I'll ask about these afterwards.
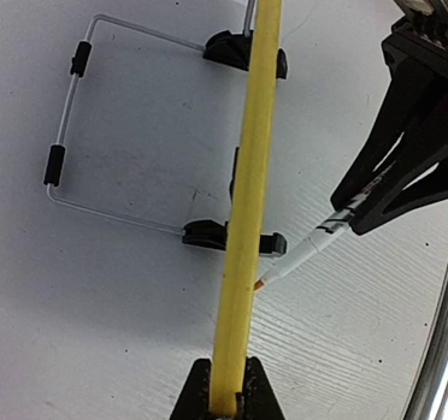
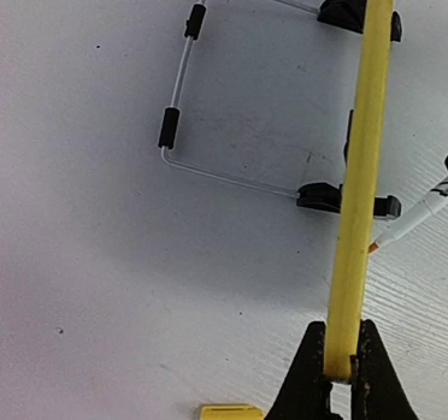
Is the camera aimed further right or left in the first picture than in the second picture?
right
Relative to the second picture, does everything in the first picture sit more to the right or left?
left
